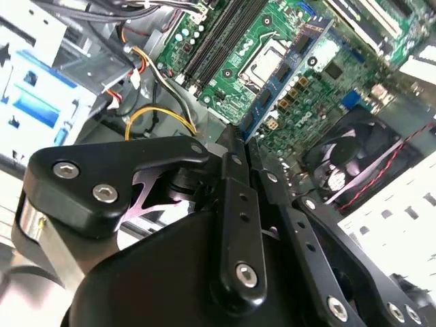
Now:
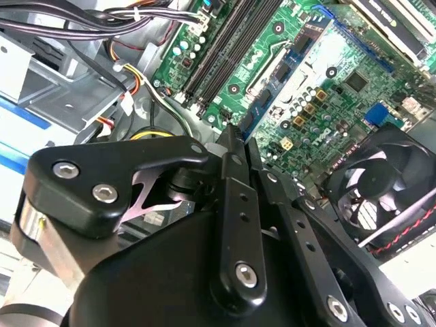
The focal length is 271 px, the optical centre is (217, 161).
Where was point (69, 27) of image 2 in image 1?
[90, 10]
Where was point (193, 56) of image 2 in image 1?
[192, 42]
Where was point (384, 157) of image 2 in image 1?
[354, 135]
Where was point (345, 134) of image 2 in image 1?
[323, 117]
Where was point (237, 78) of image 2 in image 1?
[230, 64]
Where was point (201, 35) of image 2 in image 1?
[201, 24]
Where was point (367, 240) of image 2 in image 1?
[333, 198]
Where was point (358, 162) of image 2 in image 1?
[333, 139]
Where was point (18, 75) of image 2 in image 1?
[53, 45]
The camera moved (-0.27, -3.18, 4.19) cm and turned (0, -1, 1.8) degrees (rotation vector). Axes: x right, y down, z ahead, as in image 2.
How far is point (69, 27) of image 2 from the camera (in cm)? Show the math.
Match in image 1: (90, 10)
Lens distortion: small
With the camera's turn undone = (90, 10) rotated by (0, 1, -1.8) degrees = (91, 15)
Disparity in x = 91 − 69 = 22 px
Pixels from centre = 91 − 217 = -126 px
Depth = (focal length × move right − pixels from centre × move ahead) / disparity = (271 × (-0.27) − (-126) × 4.19) / 22 = (-73.17 − (-527.94)) / 22 = 454.77 / 22 = 20.7 cm
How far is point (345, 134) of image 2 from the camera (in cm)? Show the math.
Match in image 1: (323, 117)
Lens distortion: small
With the camera's turn undone = (323, 117) rotated by (0, 1, -1.8) degrees = (327, 113)
Disparity in y = 113 − 134 = -21 px
Pixels from centre = 113 − 161 = -48 px
Depth = (focal length × move down − pixels from centre × move ahead) / disparity = (271 × (-3.18) − (-48) × 4.19) / (-21) = (-861.78 − (-201.12)) / (-21) = -660.66 / (-21) = 31.5 cm
